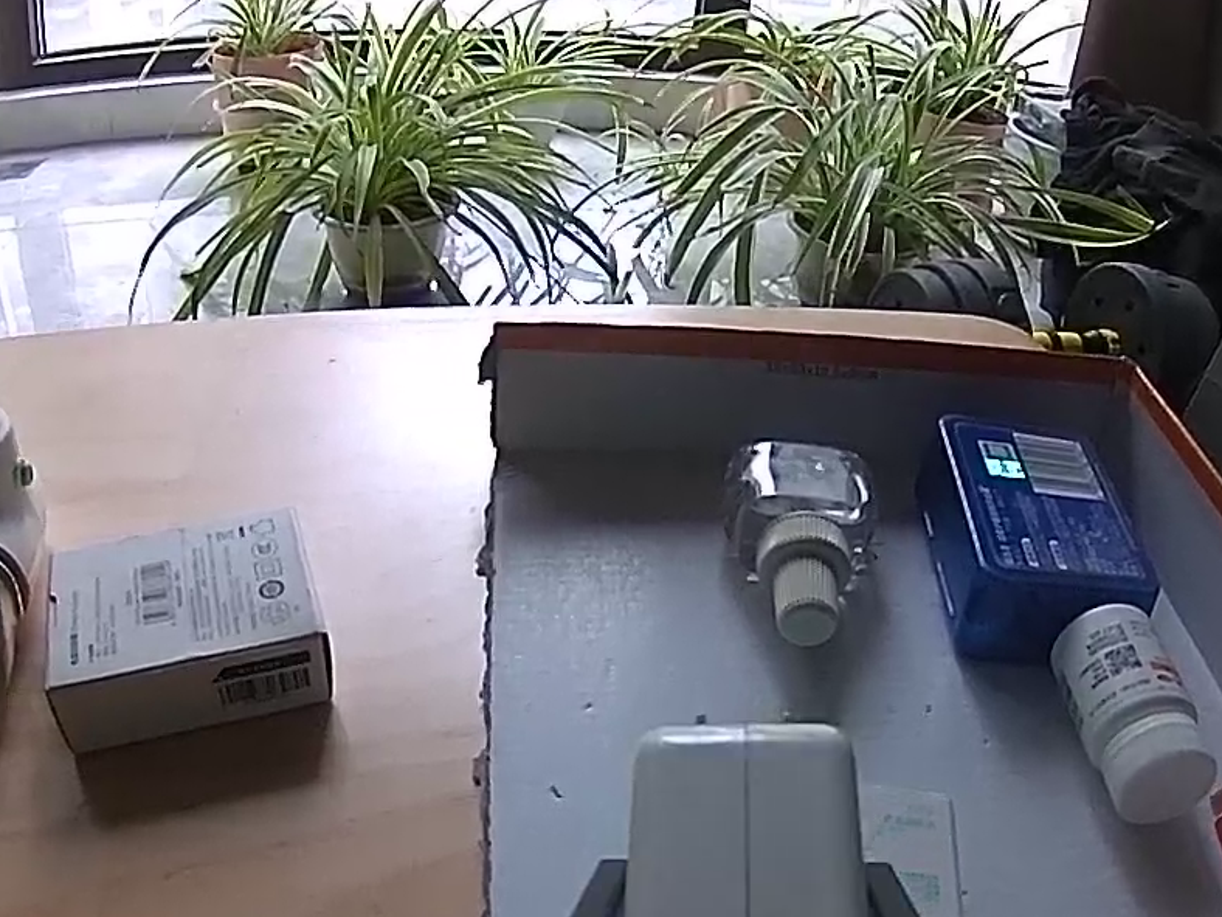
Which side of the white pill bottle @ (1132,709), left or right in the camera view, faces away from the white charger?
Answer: Right.
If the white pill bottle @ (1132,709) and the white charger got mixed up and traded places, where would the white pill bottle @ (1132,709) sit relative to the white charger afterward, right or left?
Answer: Left.
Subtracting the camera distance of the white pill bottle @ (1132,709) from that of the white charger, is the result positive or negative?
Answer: Negative.
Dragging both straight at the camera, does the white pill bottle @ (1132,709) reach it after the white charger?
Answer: Yes.
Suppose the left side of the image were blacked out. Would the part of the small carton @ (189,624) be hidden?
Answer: Yes.
